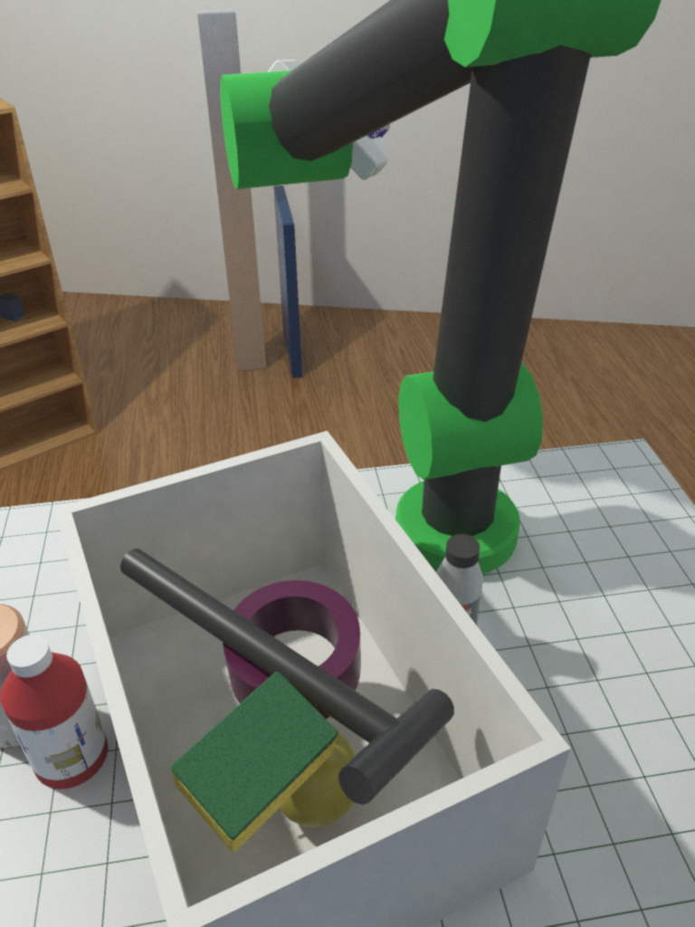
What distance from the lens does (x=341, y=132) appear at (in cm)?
69.7

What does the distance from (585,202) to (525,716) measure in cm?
279.3

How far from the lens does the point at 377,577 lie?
28.16 inches

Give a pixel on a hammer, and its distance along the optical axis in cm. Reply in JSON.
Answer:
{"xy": [308, 681], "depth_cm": 57.4}

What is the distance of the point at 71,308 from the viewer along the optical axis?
337.2 cm

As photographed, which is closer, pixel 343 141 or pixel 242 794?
pixel 242 794

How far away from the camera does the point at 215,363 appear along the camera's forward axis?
3007 mm

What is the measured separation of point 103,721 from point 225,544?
19.6 cm

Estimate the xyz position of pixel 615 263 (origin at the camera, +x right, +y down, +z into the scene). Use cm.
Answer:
(105.0, -78.1, 307.8)

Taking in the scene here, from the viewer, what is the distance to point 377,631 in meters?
0.759

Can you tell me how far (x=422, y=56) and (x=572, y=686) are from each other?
555 millimetres

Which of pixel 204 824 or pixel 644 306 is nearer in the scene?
pixel 204 824

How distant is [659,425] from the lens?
266.5 cm

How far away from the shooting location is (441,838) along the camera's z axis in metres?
0.494

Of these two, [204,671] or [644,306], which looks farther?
[644,306]

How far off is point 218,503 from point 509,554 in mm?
326

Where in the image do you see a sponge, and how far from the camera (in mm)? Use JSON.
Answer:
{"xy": [254, 759], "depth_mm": 525}

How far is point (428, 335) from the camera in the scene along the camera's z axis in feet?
10.371

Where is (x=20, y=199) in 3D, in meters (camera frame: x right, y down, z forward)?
(-0.945, -0.762, 2.273)
